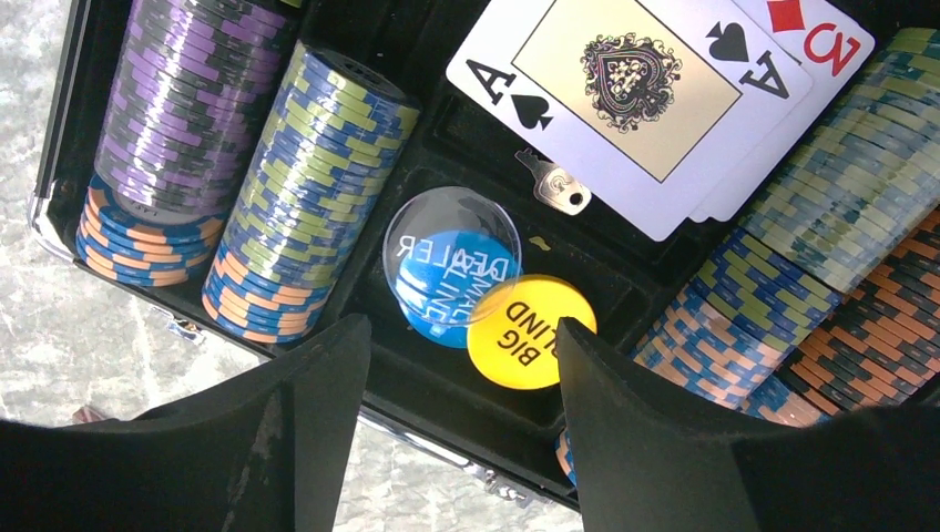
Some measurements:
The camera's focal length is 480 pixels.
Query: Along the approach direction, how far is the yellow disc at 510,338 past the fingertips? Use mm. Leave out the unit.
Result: 15
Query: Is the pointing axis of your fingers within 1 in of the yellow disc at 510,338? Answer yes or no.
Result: No.
